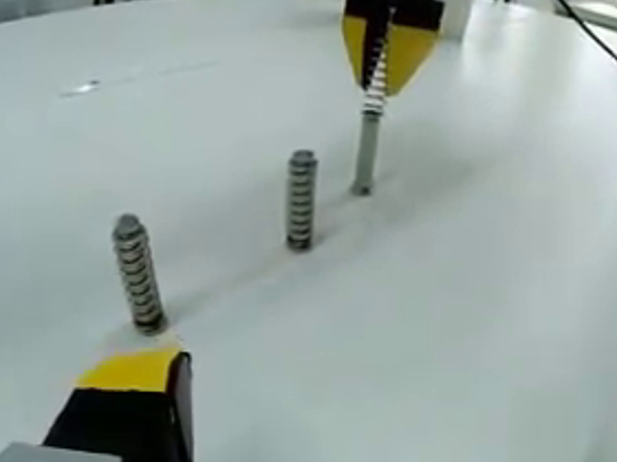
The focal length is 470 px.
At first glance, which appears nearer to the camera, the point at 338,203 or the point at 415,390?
the point at 415,390

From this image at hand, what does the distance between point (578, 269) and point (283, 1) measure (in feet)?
3.532

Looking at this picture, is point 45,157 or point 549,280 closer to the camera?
point 549,280

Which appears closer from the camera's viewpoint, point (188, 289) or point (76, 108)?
point (188, 289)

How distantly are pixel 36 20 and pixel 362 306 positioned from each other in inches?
38.56

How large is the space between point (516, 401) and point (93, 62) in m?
0.616

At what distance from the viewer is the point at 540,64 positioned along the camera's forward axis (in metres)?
0.727

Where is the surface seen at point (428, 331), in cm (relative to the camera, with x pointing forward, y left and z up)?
(21.9, -5.6, -5.0)

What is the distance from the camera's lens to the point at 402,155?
37.9 cm

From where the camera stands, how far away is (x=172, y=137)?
1.256ft

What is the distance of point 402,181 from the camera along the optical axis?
342 mm

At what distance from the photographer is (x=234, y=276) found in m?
0.249

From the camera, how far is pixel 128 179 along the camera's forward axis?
32.4 centimetres

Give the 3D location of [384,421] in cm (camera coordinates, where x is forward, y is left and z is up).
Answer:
(17.8, -2.7, -7.9)

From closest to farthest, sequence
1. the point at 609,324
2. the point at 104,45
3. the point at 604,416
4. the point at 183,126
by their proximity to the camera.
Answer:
the point at 604,416 < the point at 609,324 < the point at 183,126 < the point at 104,45

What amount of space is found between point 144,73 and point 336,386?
18.53 inches

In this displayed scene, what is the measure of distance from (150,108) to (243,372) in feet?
1.060

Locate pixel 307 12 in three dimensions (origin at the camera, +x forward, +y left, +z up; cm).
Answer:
(97.7, 1.9, 49.2)

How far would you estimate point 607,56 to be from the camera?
90.5 cm

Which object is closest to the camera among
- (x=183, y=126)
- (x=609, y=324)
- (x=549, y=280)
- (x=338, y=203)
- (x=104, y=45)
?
(x=609, y=324)

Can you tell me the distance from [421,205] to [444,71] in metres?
0.391

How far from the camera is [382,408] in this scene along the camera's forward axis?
183 mm

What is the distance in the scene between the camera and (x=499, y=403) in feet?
0.594
